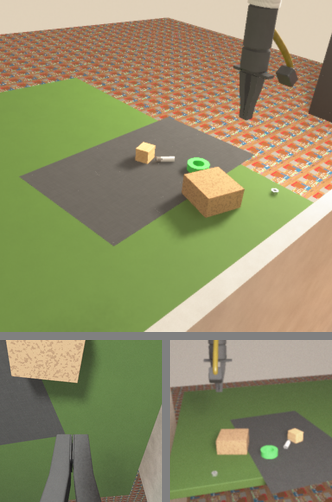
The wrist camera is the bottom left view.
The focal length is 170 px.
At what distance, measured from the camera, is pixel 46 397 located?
379 millimetres

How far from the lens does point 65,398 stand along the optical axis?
38.6cm

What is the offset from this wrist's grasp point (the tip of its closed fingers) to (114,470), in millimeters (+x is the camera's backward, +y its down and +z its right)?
(-572, 183, 138)

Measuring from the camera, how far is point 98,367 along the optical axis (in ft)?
1.088

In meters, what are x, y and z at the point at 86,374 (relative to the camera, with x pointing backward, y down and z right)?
(-0.342, -0.091, 0.010)

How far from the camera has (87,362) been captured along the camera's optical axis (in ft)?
1.053

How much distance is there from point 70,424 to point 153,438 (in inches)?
17.25

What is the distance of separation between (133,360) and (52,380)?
0.159m

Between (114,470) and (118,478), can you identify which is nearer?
(114,470)

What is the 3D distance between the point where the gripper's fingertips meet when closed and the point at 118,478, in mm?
692

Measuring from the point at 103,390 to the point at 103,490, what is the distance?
0.635 m

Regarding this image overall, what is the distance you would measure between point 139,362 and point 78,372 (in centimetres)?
12.9

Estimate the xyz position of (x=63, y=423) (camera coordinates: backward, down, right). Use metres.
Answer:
(-0.452, 0.007, -0.044)

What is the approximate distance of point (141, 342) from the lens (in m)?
0.298

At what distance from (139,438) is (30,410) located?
326 millimetres

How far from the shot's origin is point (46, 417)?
0.430 meters

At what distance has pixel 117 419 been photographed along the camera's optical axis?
0.450 metres

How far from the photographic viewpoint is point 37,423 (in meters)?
0.444

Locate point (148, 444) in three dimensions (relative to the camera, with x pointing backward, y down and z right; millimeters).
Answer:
(-805, 108, 311)

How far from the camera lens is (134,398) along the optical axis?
1.299 feet
